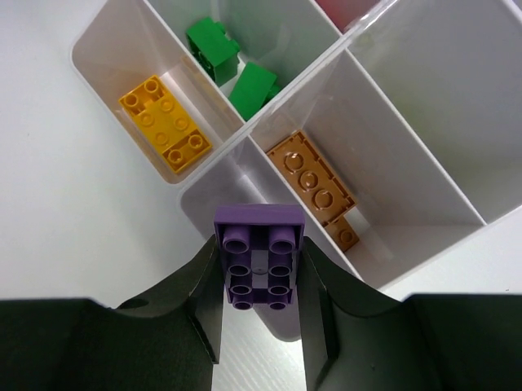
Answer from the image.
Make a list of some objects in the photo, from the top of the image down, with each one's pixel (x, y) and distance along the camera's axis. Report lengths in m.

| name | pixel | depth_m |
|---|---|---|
| green toy brick | [217, 54] | 0.209 |
| green toy brick | [255, 85] | 0.185 |
| yellow toy brick | [164, 122] | 0.210 |
| brown toy brick | [299, 162] | 0.222 |
| white compartment tray | [412, 208] | 0.168 |
| brown toy brick | [339, 230] | 0.222 |

